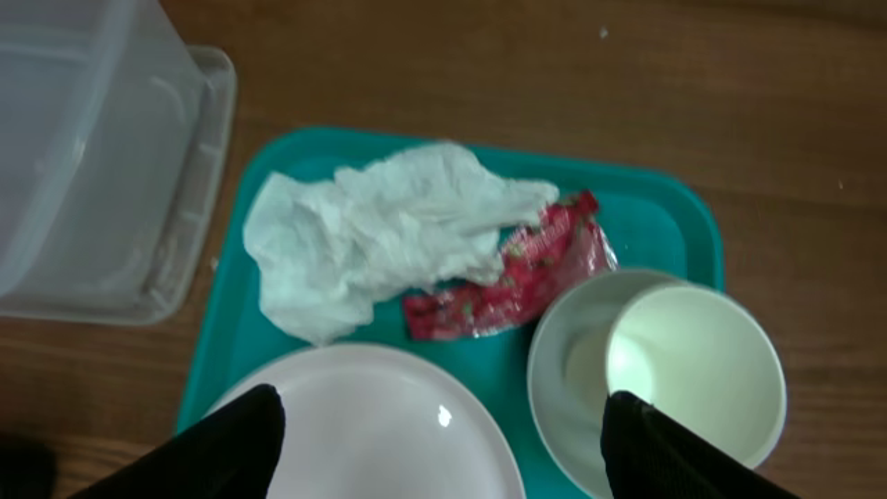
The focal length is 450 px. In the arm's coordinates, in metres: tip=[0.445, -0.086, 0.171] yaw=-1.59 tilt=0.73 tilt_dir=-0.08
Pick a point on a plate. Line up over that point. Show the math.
Plate: pixel (392, 437)
Spot straight below the gripper: (425, 388)
Offset right in the picture ≈ -0.017 m
Offset up in the picture ≈ -0.026 m
Picture right, in the arm's axes = (cos(yaw), sin(yaw)) = (cos(-1.59), sin(-1.59)) = (-0.019, -1.000)
Picture up, in the arm's axes = (-sin(yaw), cos(yaw)) = (1.000, -0.019)
Move = offset right × picture right + offset up × picture up = -0.017 × (-0.019, -1.000) + (-0.026) × (1.000, -0.019) = (-0.026, 0.017) m
Goal = tip + move = (0.445, -0.086) + (-0.026, 0.017) = (0.419, -0.069) m
Length of the move = √((-0.026)² + 0.017²) = 0.031 m
Lined up before the move (within 0.02 m)? 0.031 ≥ 0.02, so no
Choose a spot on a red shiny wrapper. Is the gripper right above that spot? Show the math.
Red shiny wrapper: pixel (559, 251)
Spot straight below the gripper: (425, 388)
Offset right in the picture ≈ 0.076 m
Offset up in the picture ≈ 0.077 m
Picture right, in the arm's axes = (cos(yaw), sin(yaw)) = (cos(-1.59), sin(-1.59)) = (-0.019, -1.000)
Picture up, in the arm's axes = (-sin(yaw), cos(yaw)) = (1.000, -0.019)
Move = offset right × picture right + offset up × picture up = 0.076 × (-0.019, -1.000) + 0.077 × (1.000, -0.019) = (0.076, -0.077) m
Goal = tip + move = (0.445, -0.086) + (0.076, -0.077) = (0.521, -0.163) m
Length of the move = √(0.076² + (-0.077)²) = 0.108 m
Lined up (within 0.02 m)? 0.108 ≥ 0.02, so no
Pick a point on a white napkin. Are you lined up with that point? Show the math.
White napkin: pixel (383, 230)
Spot straight below the gripper: (425, 388)
Offset right in the picture ≈ -0.026 m
Offset up in the picture ≈ 0.085 m
Picture right, in the arm's axes = (cos(yaw), sin(yaw)) = (cos(-1.59), sin(-1.59)) = (-0.019, -1.000)
Picture up, in the arm's axes = (-sin(yaw), cos(yaw)) = (1.000, -0.019)
Move = offset right × picture right + offset up × picture up = -0.026 × (-0.019, -1.000) + 0.085 × (1.000, -0.019) = (0.085, 0.024) m
Goal = tip + move = (0.445, -0.086) + (0.085, 0.024) = (0.530, -0.062) m
Length of the move = √(0.085² + 0.024²) = 0.088 m
Lined up (within 0.02 m)? 0.088 ≥ 0.02, so no
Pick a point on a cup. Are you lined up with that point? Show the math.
Cup: pixel (685, 352)
Spot straight below the gripper: (425, 388)
Offset right in the picture ≈ 0.109 m
Offset up in the picture ≈ 0.018 m
Picture right, in the arm's axes = (cos(yaw), sin(yaw)) = (cos(-1.59), sin(-1.59)) = (-0.019, -1.000)
Picture up, in the arm's axes = (-sin(yaw), cos(yaw)) = (1.000, -0.019)
Move = offset right × picture right + offset up × picture up = 0.109 × (-0.019, -1.000) + 0.018 × (1.000, -0.019) = (0.016, -0.109) m
Goal = tip + move = (0.445, -0.086) + (0.016, -0.109) = (0.461, -0.195) m
Length of the move = √(0.016² + (-0.109)²) = 0.110 m
Lined up (within 0.02 m)? 0.110 ≥ 0.02, so no
